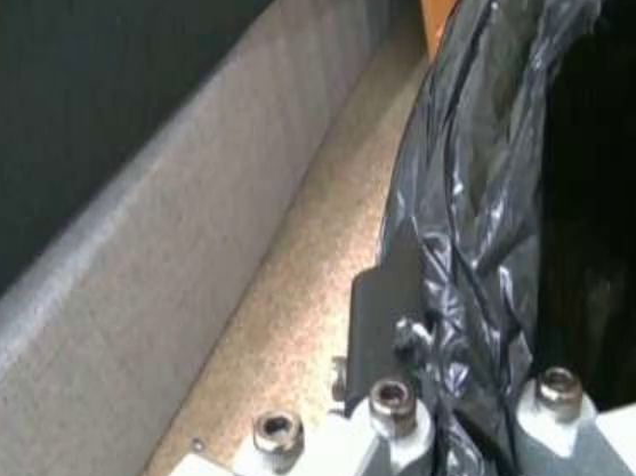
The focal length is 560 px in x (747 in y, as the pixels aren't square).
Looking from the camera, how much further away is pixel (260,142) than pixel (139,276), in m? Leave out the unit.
0.123
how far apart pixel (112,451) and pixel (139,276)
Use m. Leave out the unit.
0.119
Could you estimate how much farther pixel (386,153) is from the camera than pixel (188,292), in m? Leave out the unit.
0.157
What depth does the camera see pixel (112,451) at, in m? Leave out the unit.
0.493
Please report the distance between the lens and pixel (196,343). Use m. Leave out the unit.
0.566
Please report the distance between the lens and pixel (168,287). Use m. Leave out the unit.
0.516
